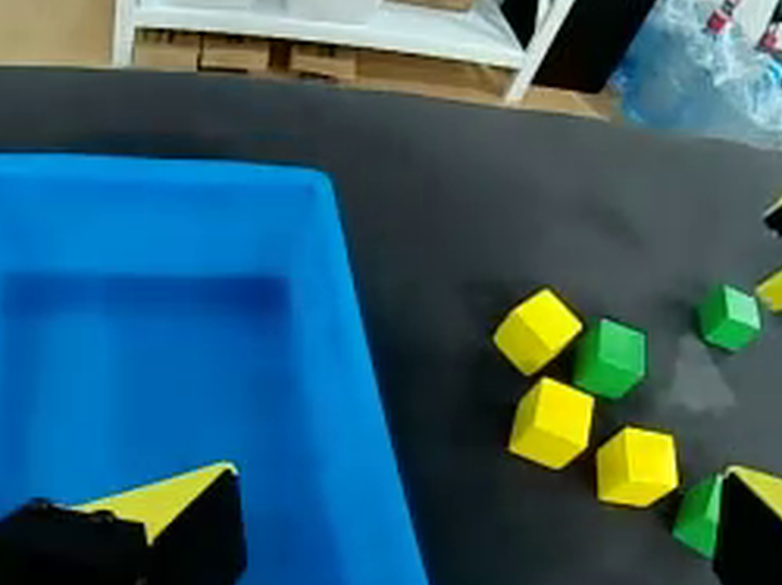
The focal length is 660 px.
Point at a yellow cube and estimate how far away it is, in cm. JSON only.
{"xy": [533, 333], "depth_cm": 34.1}
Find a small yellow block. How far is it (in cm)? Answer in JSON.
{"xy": [555, 411], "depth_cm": 30.8}
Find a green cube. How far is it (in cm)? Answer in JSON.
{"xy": [611, 364], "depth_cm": 34.5}
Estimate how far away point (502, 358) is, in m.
0.355
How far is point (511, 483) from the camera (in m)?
0.305
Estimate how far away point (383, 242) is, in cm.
37.5
